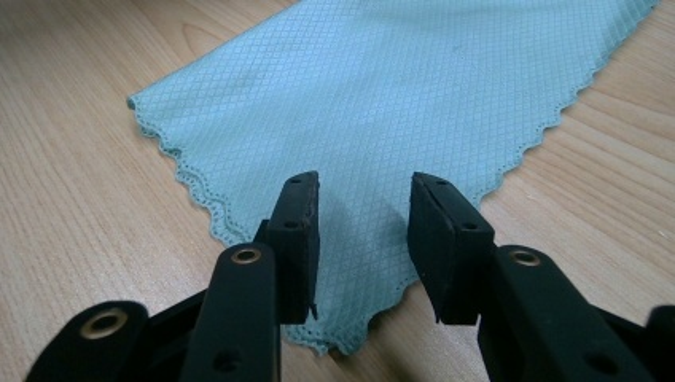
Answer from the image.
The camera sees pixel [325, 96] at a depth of 5.6 in.
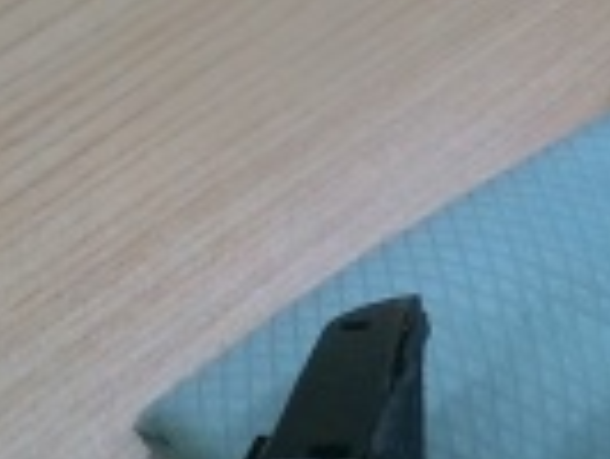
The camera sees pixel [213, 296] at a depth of 5.7 in.
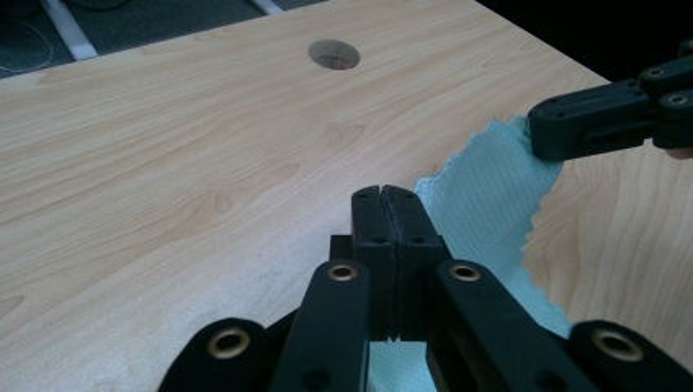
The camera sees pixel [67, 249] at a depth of 7.5 in.
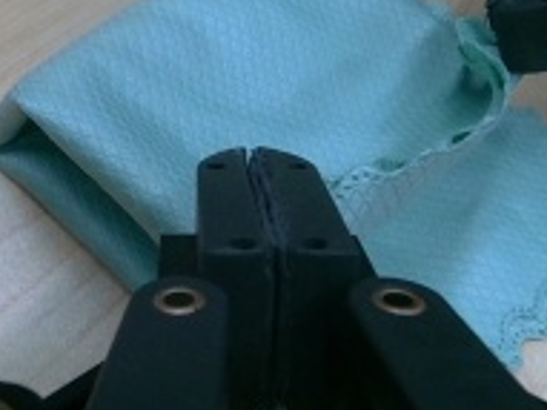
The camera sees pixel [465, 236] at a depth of 6.6 in.
